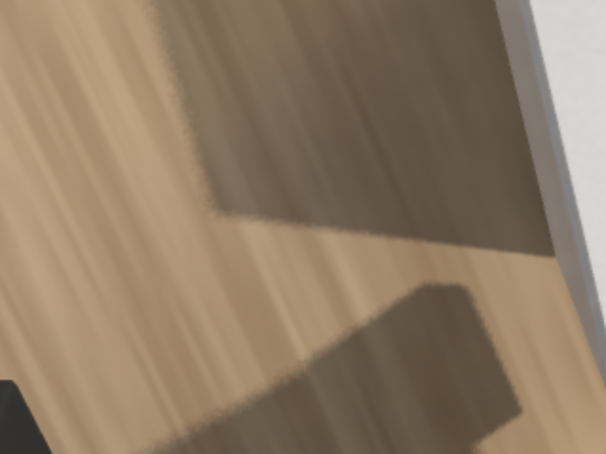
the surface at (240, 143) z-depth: 14.1 cm
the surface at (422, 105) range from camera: 13.3 cm
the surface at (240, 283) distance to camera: 14.5 cm
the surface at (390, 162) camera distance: 13.6 cm
